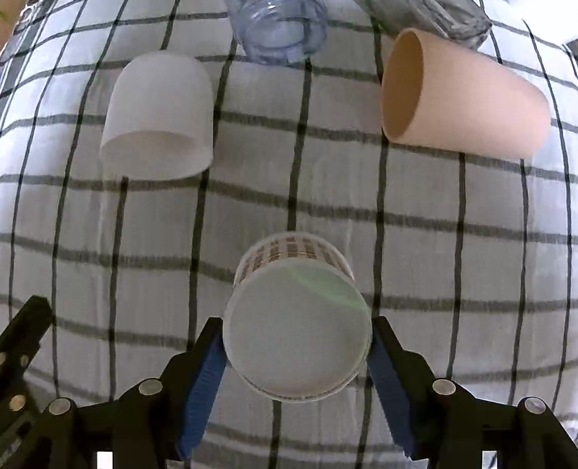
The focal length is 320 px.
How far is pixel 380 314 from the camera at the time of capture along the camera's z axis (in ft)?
0.641

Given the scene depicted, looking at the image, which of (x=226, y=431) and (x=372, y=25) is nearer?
(x=226, y=431)

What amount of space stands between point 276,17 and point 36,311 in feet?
0.691

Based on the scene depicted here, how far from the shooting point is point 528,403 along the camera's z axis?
5.9 cm

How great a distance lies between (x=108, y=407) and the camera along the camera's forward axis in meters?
0.067

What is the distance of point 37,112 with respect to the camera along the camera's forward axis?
218mm

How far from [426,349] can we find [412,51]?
194 mm

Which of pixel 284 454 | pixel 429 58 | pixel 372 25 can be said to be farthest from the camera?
pixel 372 25

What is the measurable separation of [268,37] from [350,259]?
15.6 centimetres

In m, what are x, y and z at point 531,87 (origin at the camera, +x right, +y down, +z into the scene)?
(0.158, -0.098, 0.152)

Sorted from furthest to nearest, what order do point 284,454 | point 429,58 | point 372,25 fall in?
point 372,25
point 284,454
point 429,58

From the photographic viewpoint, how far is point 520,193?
0.202 metres

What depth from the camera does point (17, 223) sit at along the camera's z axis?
20.7 cm

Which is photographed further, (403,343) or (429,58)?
(403,343)

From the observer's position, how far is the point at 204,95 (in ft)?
0.566

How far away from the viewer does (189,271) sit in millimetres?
201

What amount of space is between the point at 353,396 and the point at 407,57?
22.3cm

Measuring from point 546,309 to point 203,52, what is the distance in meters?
0.338

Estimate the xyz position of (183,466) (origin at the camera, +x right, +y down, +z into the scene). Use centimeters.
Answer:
(-7.9, 17.0, 18.5)

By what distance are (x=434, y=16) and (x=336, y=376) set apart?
22.6 centimetres

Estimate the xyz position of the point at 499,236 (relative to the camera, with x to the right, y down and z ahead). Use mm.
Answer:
(152, 0, 199)

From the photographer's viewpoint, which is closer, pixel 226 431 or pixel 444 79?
pixel 444 79

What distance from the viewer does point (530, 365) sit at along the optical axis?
0.610 feet
